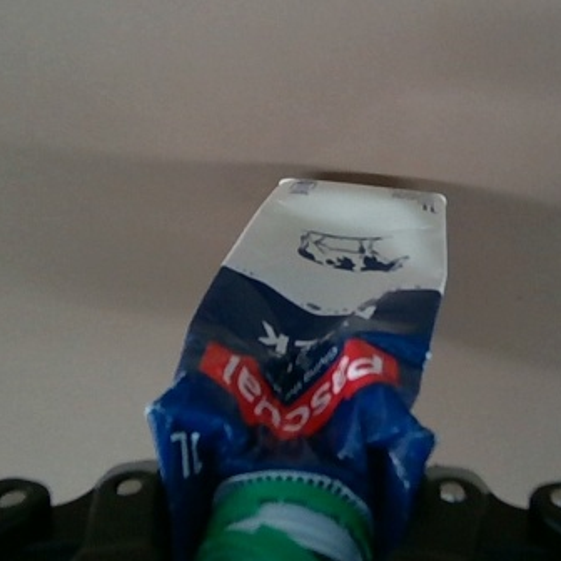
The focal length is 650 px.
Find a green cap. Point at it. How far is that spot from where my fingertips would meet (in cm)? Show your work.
Where the fingertips would meet: pixel (302, 438), depth ≈ 16.4 cm
Green cap: pixel (286, 538), depth ≈ 9.9 cm
Ahead = object depth − fingertip depth = 9.9 − 16.4 = -6.5 cm
Right of the fingertips ≈ 0.2 cm
Down from the fingertips ≈ -0.8 cm
Distance = √(ahead² + right² + down²) = √((-6.5)² + 0.2² + (-0.8)²) = 6.6 cm
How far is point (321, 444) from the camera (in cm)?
11.7
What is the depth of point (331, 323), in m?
0.165
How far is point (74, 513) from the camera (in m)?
0.108
